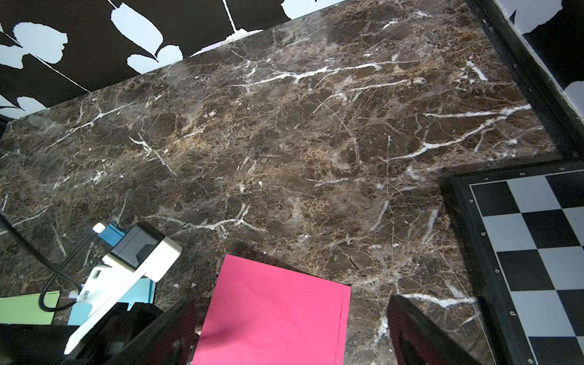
1. Is the paper at (276, 318) positioned to the left or right of the gripper in this frame? Answer in a sentence.
To reach the paper at (276, 318), the hand has to go left.
2. Robot self-check: advance 11 centimeters in gripper direction; still short of the paper at (276, 318)? Answer yes or no.
no
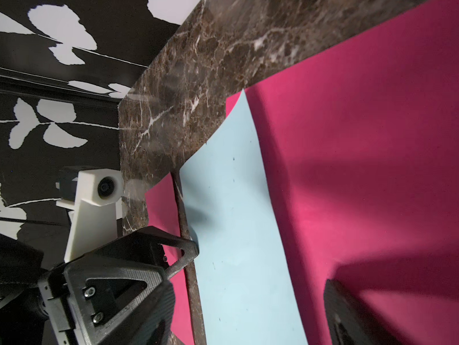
3. Is the magenta sheet at (390, 124) positioned to the left or right of the gripper in this frame? Answer in a sentence.
To reach the magenta sheet at (390, 124), the hand has to go right.
4. Robot self-check: advance 5 centimeters in gripper direction; still short of the paper at (250, 310)? Answer yes or no.
no
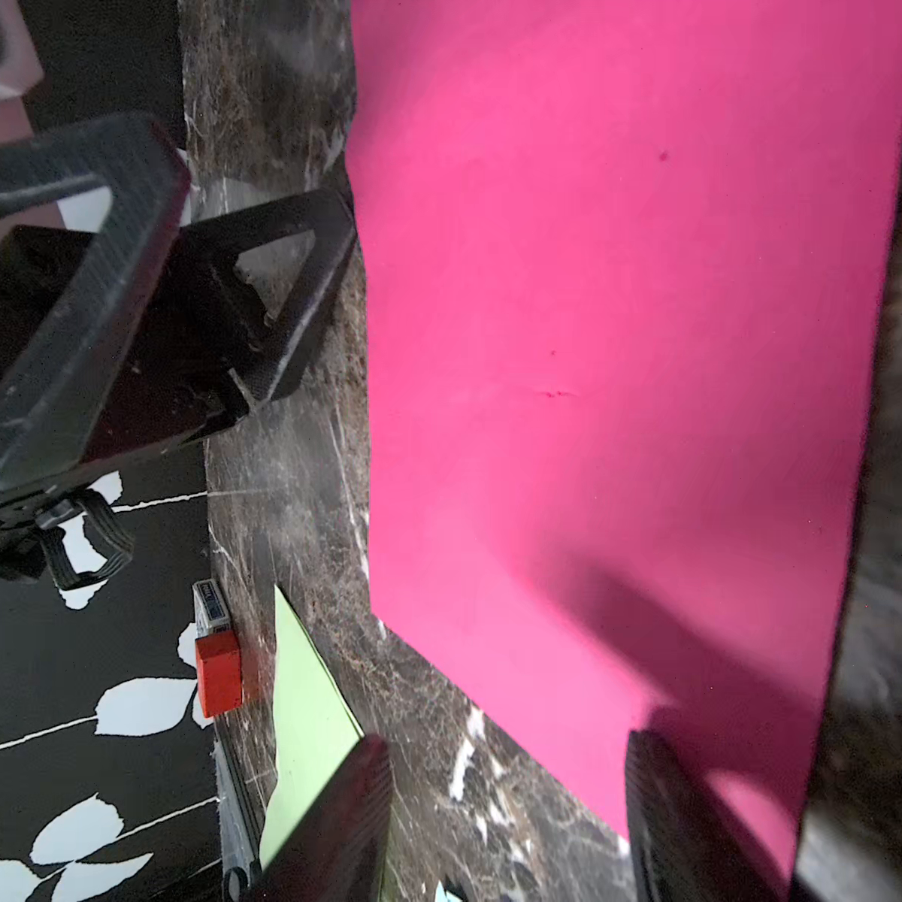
5. Is the magenta sheet at (626, 171) positioned to the left or right of the gripper in this frame? Answer in a sentence.
To reach the magenta sheet at (626, 171), the hand has to go right.
6. Robot self-check: advance 5 centimeters in gripper direction; still short of the magenta sheet at (626, 171)? Answer yes or no.
no
